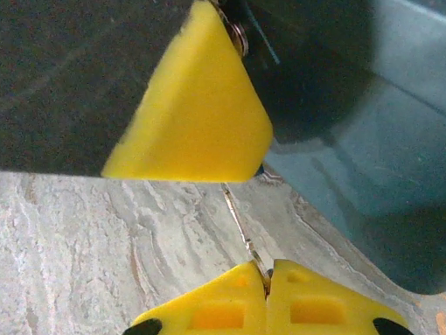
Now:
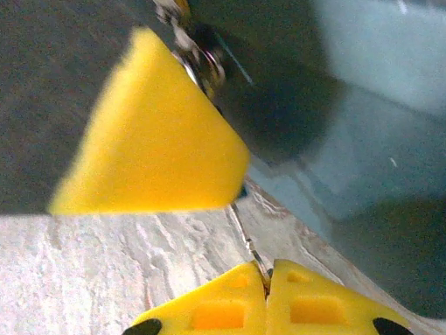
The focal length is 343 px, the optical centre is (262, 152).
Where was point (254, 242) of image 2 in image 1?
[247, 209]
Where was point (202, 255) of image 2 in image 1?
[193, 218]
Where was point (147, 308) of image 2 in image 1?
[133, 266]
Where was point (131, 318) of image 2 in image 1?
[116, 276]
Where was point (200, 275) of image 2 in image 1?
[191, 237]
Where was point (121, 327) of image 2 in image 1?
[105, 286]
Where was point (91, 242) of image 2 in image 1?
[71, 199]
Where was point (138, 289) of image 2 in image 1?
[124, 248]
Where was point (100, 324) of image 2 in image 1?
[81, 281]
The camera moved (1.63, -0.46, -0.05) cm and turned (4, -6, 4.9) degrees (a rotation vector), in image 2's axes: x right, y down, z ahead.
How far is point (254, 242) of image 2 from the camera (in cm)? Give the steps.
In image 1: (247, 209)
Lens distortion: small
Corrected for the turn = (247, 209) rotated by (-4, 6, -4.9) degrees = (289, 234)
Disparity in x = 289 − 254 = 35 px
Pixels from centre = 289 − 262 = 27 px
Depth = (focal length × move right − pixels from centre × move ahead) ÷ disparity = (343 × 1.63 − 27 × (-0.05)) ÷ 35 = (559.09 − (-1.35)) ÷ 35 = 560.44 ÷ 35 = 16.0 cm
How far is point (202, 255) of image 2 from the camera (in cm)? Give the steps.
In image 1: (193, 218)
Lens distortion: small
Corrected for the turn = (193, 218) rotated by (-4, 6, -4.9) degrees = (236, 246)
Disparity in x = 236 − 202 = 34 px
Pixels from centre = 236 − 262 = -26 px
Depth = (focal length × move right − pixels from centre × move ahead) ÷ disparity = (343 × 1.63 − (-26) × (-0.05)) ÷ 34 = (559.09 − 1.3) ÷ 34 = 557.79 ÷ 34 = 16.4 cm
